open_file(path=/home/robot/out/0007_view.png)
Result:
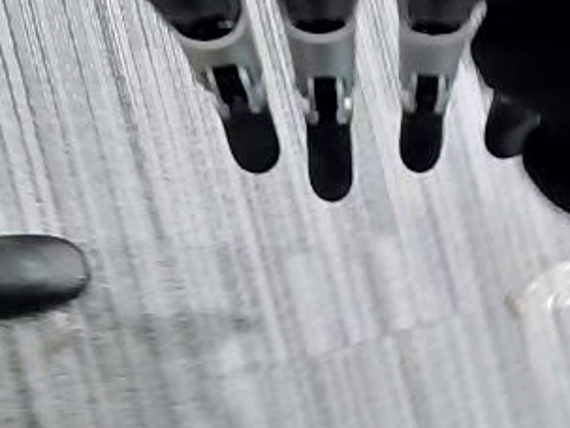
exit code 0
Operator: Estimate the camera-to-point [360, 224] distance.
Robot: ~0.601 meters
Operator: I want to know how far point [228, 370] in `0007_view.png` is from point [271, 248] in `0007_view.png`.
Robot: ~0.125 meters
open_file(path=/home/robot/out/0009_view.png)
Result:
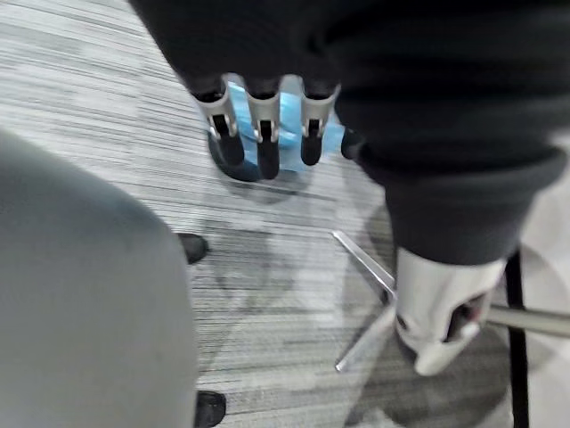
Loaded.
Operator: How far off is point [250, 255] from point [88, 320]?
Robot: ~0.470 meters
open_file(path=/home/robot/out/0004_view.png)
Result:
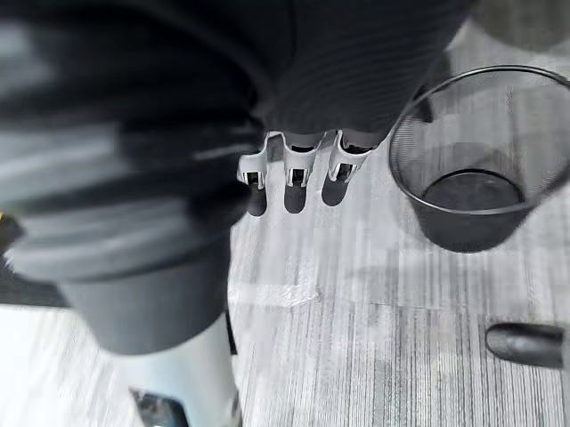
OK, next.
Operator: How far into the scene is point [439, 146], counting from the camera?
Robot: ~0.590 meters
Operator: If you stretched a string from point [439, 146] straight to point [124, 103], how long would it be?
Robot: ~0.685 meters
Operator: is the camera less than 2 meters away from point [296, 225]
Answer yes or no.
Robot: Yes
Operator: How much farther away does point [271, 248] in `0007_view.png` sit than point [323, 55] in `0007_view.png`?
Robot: ~0.424 meters
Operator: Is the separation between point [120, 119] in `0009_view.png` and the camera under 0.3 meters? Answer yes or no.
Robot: No
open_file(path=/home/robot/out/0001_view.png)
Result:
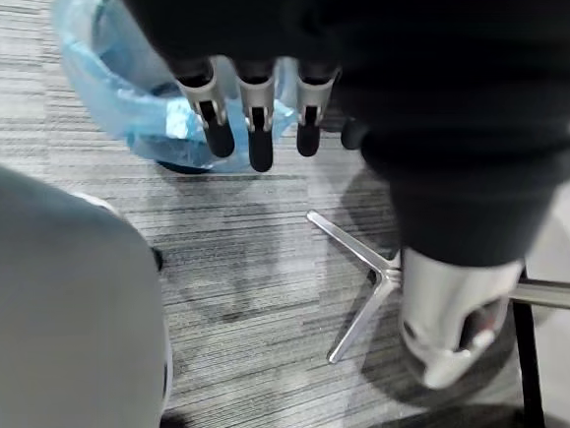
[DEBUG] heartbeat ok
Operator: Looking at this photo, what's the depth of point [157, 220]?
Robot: ~0.534 meters
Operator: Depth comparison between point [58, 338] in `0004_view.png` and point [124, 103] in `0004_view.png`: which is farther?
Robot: Point [58, 338] in `0004_view.png`
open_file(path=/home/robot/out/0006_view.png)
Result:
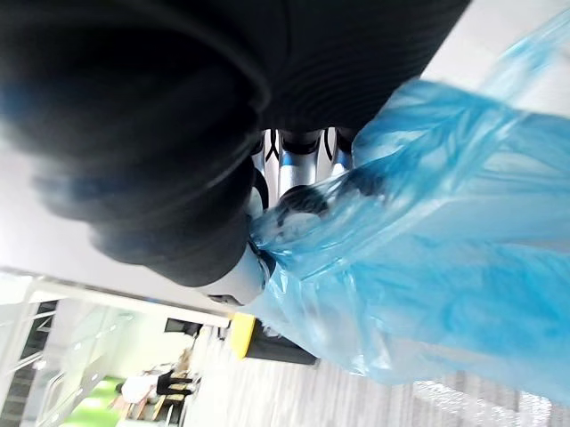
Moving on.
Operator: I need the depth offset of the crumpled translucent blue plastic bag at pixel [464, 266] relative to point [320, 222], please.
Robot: ~0.023 meters
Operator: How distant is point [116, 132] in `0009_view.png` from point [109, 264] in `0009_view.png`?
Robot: ~0.506 meters
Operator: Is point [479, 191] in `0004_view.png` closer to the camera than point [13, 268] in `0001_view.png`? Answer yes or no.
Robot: No
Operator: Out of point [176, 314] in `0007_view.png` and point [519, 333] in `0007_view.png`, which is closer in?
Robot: Point [176, 314] in `0007_view.png`
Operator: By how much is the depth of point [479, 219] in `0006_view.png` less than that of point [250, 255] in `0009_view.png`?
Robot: 0.461 meters
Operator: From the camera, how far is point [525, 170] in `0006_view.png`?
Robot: ~0.119 meters
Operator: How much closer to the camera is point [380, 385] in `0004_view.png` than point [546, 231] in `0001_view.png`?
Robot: 0.236 meters
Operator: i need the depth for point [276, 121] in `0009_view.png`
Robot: ~0.148 meters
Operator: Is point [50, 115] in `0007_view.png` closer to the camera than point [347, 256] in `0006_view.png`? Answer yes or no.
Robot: No
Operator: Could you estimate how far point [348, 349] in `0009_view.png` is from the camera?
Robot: ~0.634 meters
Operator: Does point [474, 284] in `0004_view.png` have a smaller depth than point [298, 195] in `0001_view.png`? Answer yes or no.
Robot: Yes
